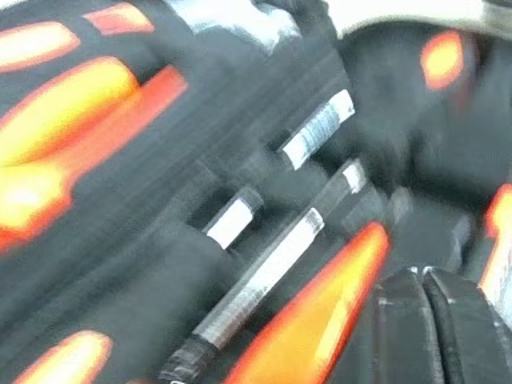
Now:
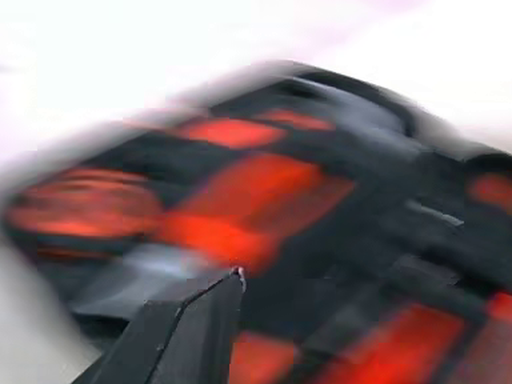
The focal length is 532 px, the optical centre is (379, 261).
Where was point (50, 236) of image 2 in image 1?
out of view
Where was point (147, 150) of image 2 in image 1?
out of view
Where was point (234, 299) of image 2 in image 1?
on the gripper
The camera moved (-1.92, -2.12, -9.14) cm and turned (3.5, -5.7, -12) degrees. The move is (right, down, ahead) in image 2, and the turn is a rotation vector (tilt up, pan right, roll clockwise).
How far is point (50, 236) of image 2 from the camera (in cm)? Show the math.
Match in image 1: out of view, so can't triangulate
Depth ≈ 24.8 cm
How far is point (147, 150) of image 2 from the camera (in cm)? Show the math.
Match in image 1: out of view, so can't triangulate
Depth ≈ 29.2 cm
